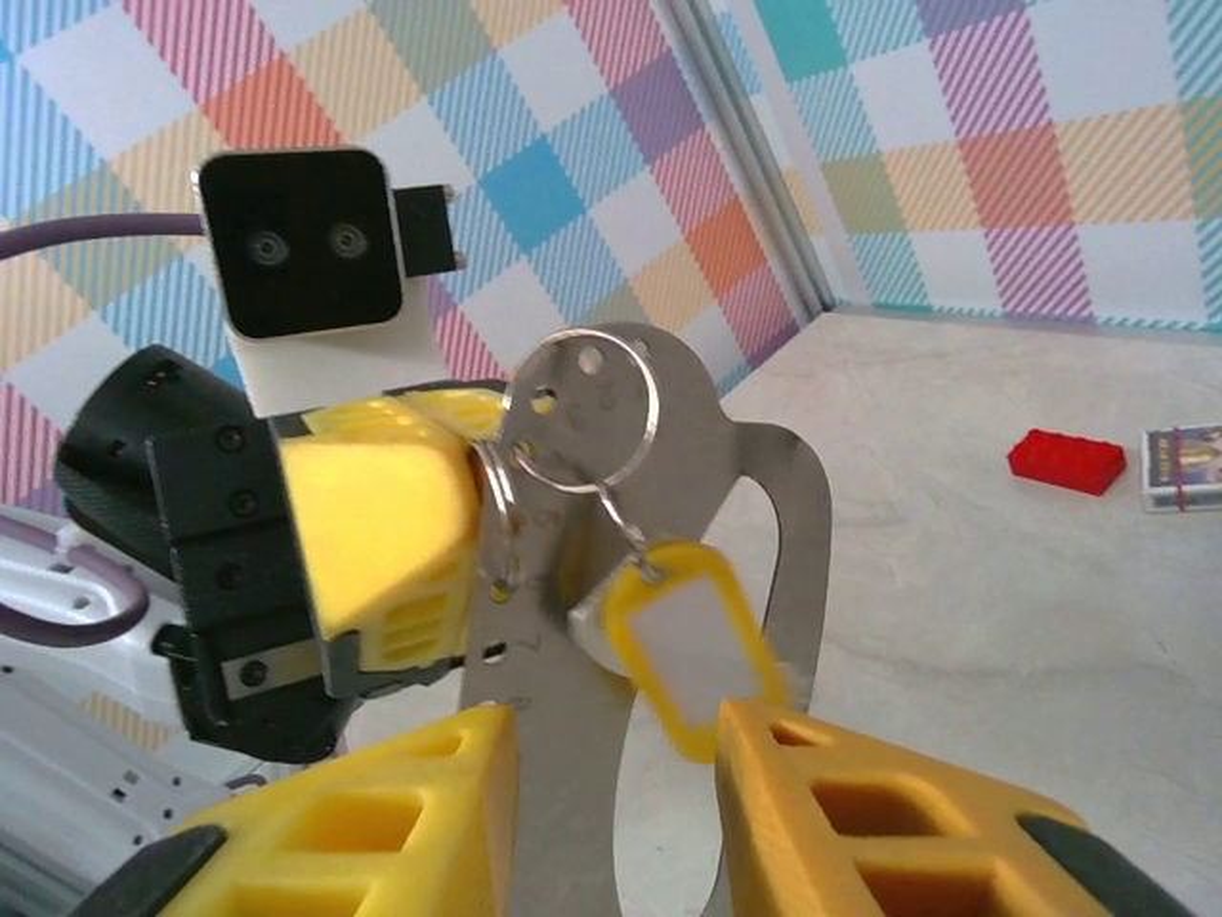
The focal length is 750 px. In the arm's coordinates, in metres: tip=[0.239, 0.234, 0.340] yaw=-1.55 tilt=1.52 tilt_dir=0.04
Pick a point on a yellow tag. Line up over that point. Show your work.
Yellow tag: at (697, 640)
Going straight down, the gripper lands: below the image
Error right in the image ≈ 0.009 m
Error up in the image ≈ 0.028 m
Image right, in the arm's axes = (cos(yaw), sin(yaw)) = (cos(-1.55), sin(-1.55)) = (0.021, -1.000)
Image up, in the arm's axes = (-sin(yaw), cos(yaw)) = (1.000, 0.021)
Move = error right · image right + error up · image up = 0.009 · (0.021, -1.000) + 0.028 · (1.000, 0.021) = (0.028, -0.008) m
Goal = tip + move = (0.239, 0.234) + (0.028, -0.008) = (0.267, 0.226) m
Distance to move = √(0.028² + (-0.008)²) = 0.029 m
Lined up before moving (within 0.02 m)? 0.029 ≥ 0.02, so no
